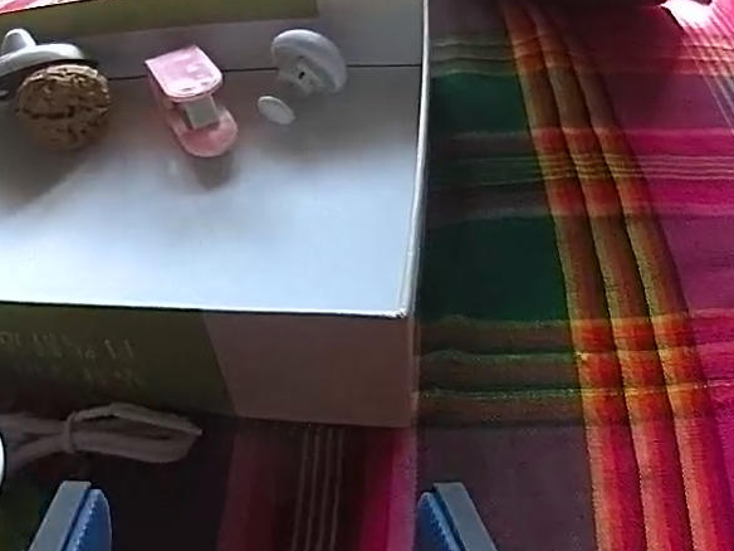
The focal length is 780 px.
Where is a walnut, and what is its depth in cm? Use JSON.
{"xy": [60, 101], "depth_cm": 23.3}
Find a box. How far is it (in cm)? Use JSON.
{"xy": [249, 283], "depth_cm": 19.7}
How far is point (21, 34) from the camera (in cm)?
25.3
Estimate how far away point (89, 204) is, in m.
0.23
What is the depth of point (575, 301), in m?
0.17
